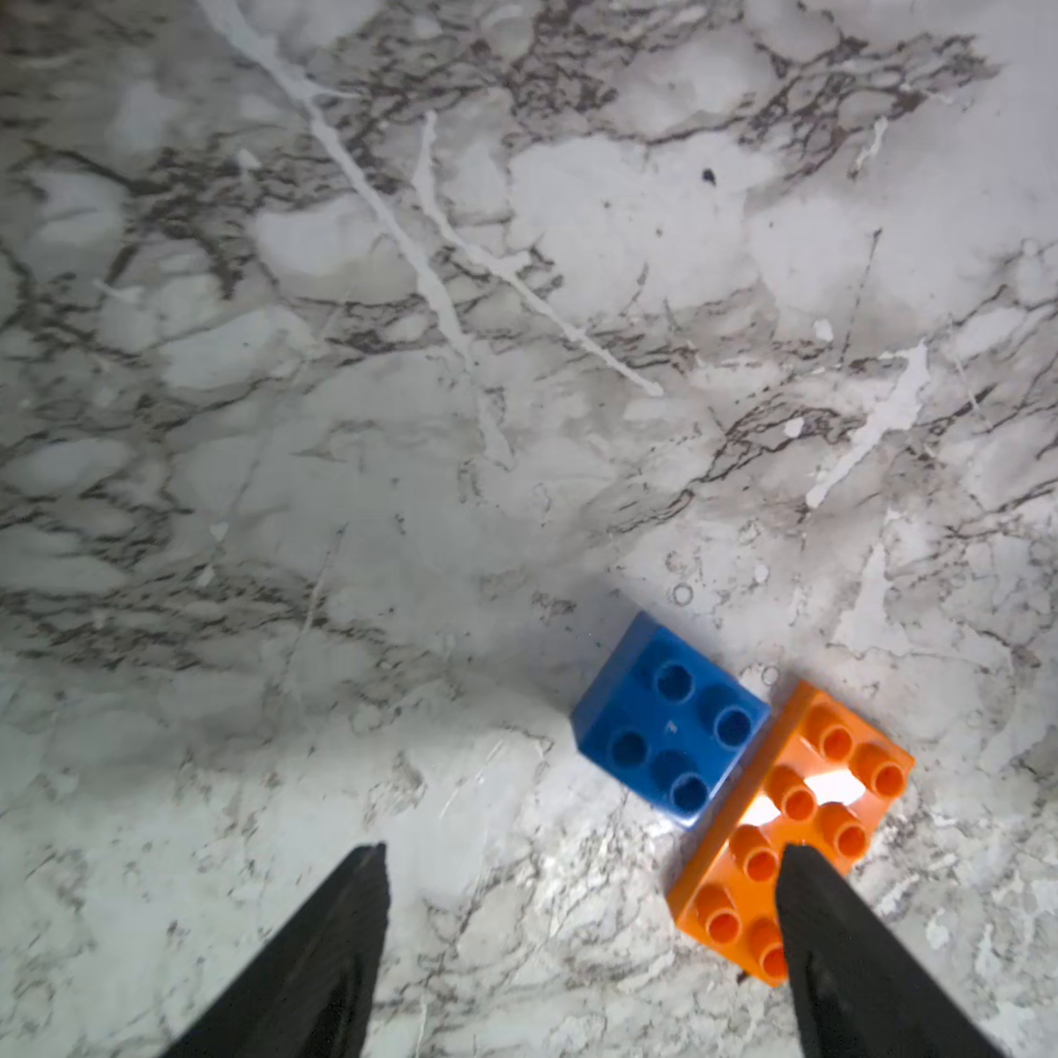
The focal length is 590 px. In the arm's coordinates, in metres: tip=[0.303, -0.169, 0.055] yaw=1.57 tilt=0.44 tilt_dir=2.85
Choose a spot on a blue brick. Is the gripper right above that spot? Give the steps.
Blue brick: at (664, 718)
Where the gripper would land: (548, 755)
Error right in the image ≈ 0.023 m
Error up in the image ≈ 0.014 m
Image right, in the arm's axes = (cos(yaw), sin(yaw)) = (cos(1.57), sin(1.57)) = (0.001, 1.000)
Image up, in the arm's axes = (-sin(yaw), cos(yaw)) = (-1.000, 0.001)
Move = error right · image right + error up · image up = 0.023 · (0.001, 1.000) + 0.014 · (-1.000, 0.001) = (-0.014, 0.023) m
Goal = tip + move = (0.303, -0.169) + (-0.014, 0.023) = (0.289, -0.146) m
Distance to move = √((-0.014)² + 0.023²) = 0.027 m
Lined up (within 0.02 m)? 0.027 ≥ 0.02, so no
